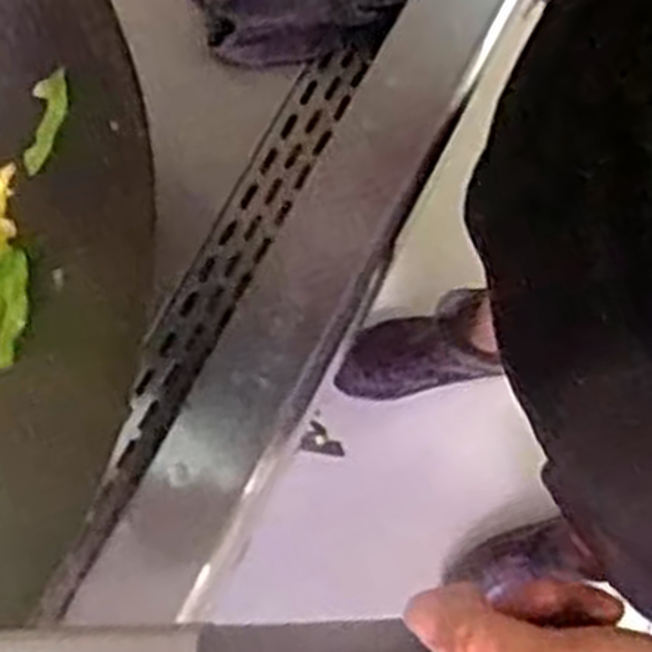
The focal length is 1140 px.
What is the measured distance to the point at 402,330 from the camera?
1.50 meters

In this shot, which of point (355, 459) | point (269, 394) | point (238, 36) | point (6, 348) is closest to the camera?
point (6, 348)

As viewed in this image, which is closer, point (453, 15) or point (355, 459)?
point (453, 15)

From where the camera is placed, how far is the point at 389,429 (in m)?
1.48

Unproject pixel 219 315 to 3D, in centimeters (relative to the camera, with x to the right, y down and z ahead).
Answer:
(-7.4, -0.7, 79.2)

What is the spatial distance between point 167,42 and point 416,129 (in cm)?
32.3

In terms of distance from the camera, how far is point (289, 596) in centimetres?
146.3

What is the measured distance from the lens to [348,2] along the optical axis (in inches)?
32.10

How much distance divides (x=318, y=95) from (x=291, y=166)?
59 mm

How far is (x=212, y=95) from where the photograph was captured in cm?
102.2

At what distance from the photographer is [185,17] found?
100.1cm

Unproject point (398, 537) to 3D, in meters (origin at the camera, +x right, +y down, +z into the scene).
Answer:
(0.093, 0.271, 1.481)

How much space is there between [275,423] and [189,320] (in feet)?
0.35

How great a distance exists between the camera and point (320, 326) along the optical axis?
0.75 m

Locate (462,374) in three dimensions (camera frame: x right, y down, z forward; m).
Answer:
(0.175, 0.062, 1.473)

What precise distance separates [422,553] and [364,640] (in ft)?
3.53

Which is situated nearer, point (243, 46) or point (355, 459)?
point (243, 46)

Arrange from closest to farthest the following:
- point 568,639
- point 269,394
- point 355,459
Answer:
point 568,639
point 269,394
point 355,459

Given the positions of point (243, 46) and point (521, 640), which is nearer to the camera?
point (521, 640)

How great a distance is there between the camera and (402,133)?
78.2 centimetres

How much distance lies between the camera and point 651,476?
652mm

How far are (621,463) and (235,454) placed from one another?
237 mm

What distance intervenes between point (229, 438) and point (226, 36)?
11.55 inches
